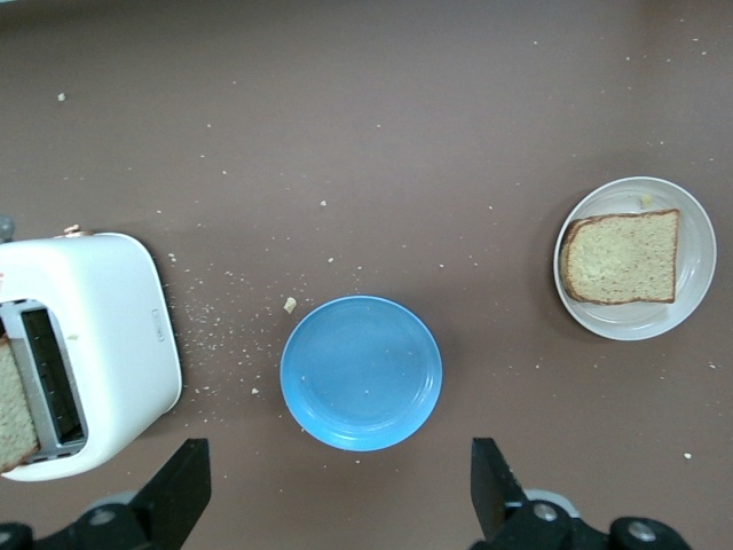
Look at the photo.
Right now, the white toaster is 34 centimetres from the gripper tips.
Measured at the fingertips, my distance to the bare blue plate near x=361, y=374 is 40 centimetres.
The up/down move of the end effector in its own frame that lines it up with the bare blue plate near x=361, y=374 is 9 centimetres down.
